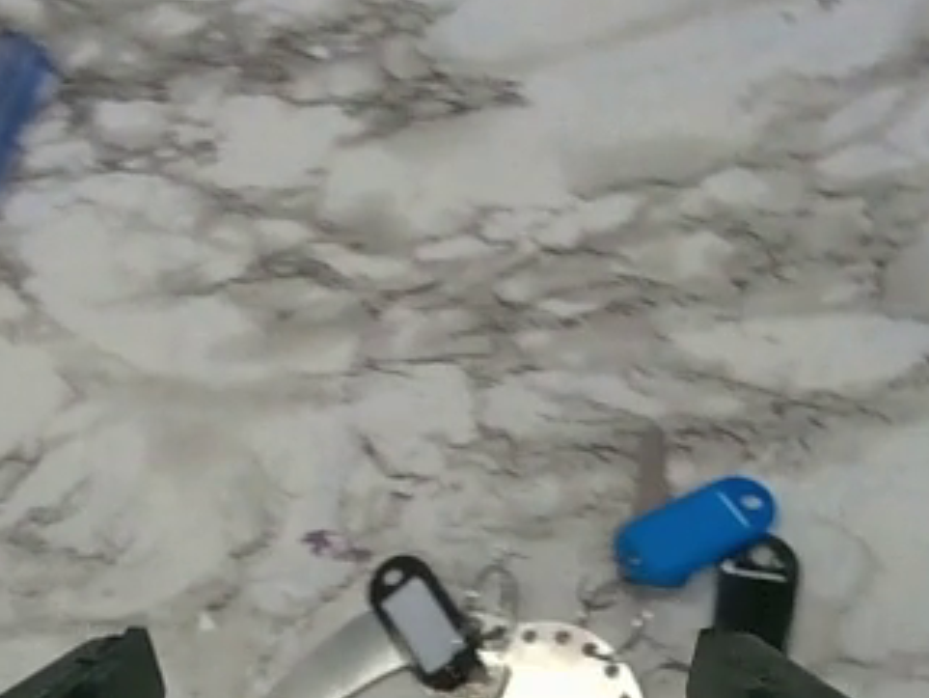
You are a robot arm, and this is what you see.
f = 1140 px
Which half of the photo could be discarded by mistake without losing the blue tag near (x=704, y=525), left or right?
Left.
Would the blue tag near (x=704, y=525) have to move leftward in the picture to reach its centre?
Yes.
